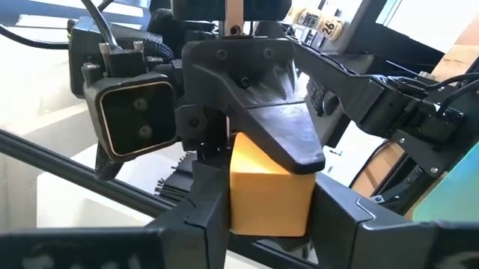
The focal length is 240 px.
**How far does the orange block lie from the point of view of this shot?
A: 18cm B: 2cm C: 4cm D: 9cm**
D: 9cm

